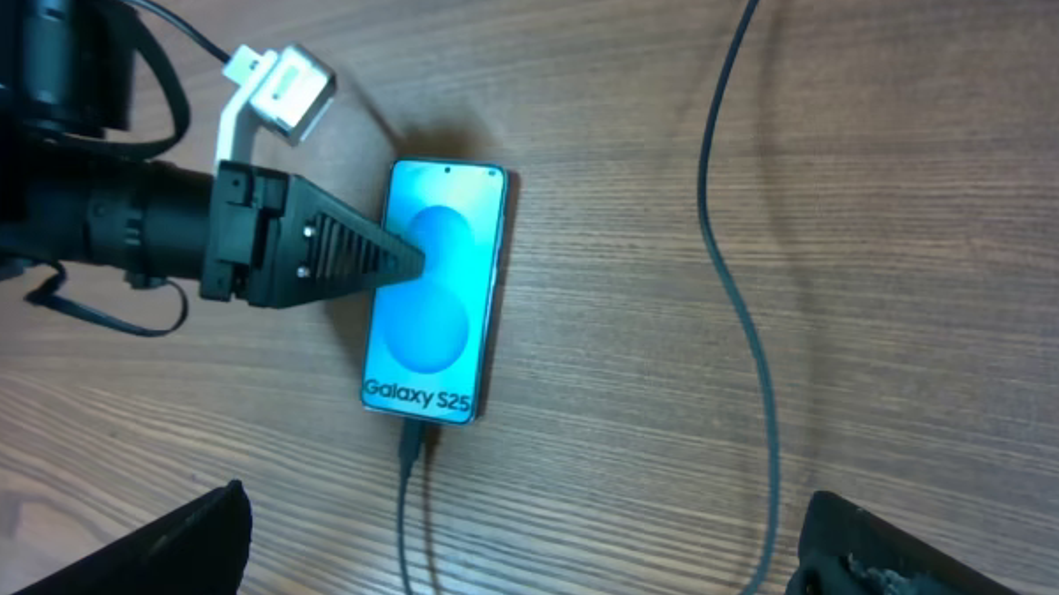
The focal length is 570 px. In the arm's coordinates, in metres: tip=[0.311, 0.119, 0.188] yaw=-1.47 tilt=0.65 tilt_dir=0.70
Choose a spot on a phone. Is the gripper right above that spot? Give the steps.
Phone: pixel (431, 316)
Going straight down, the gripper lands at: (689, 416)
Gap right in the image: about -0.136 m
Gap up in the image: about 0.051 m
Image right, in the arm's axes = (cos(yaw), sin(yaw)) = (cos(-1.47), sin(-1.47)) = (0.101, -0.995)
Image up, in the arm's axes = (-sin(yaw), cos(yaw)) = (0.995, 0.101)
Move = gap right * image right + gap up * image up = -0.136 * (0.101, -0.995) + 0.051 * (0.995, 0.101) = (0.037, 0.140) m
New position = tip + move = (0.311, 0.119) + (0.037, 0.140) = (0.348, 0.259) m
Distance to move = sqrt(0.037^2 + 0.140^2) = 0.145 m
Lined up (within 0.02 m)? 0.145 >= 0.02, so no
